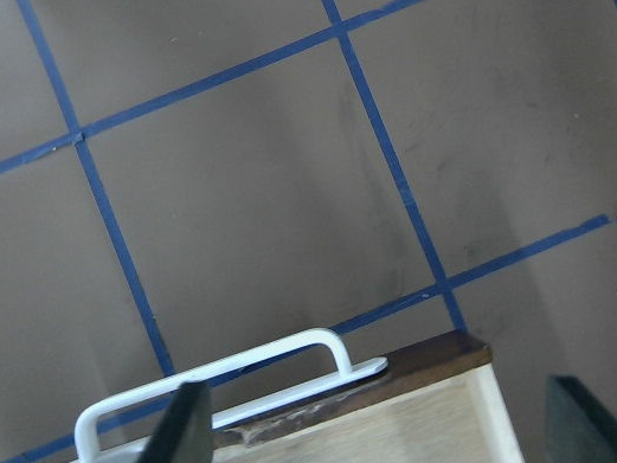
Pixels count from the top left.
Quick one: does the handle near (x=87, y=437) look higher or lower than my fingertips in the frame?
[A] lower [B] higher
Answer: [A] lower
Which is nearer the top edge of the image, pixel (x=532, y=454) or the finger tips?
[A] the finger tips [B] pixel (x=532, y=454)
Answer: [A] the finger tips
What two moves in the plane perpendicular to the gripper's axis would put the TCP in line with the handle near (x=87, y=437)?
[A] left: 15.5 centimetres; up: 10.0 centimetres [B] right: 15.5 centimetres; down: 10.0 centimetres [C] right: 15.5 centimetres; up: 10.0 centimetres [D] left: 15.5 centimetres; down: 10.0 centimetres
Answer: [D] left: 15.5 centimetres; down: 10.0 centimetres
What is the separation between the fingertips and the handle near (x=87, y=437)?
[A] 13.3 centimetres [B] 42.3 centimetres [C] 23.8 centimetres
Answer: [C] 23.8 centimetres
